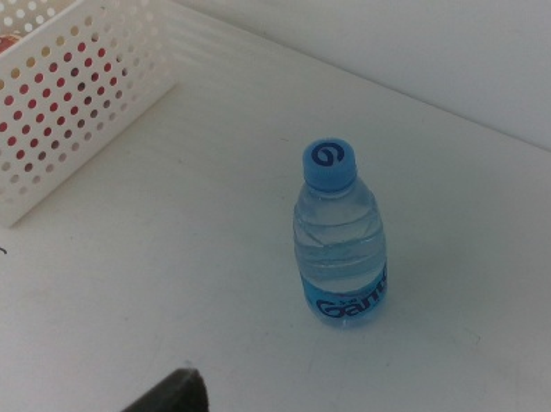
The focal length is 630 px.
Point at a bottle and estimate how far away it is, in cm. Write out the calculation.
Position in the image: (336, 221)
Endpoints: (294, 235), (381, 230)
Apparent size = sqrt((381 - 294)**2 + (235 - 230)**2) = 87 px
True size ~ 6.0 cm
Depth = focal length * true size / apparent size = 630 * 6.0 / 87 = 43.4 cm
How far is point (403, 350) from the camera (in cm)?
47.7
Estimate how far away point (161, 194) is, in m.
0.577
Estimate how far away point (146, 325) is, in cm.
49.4
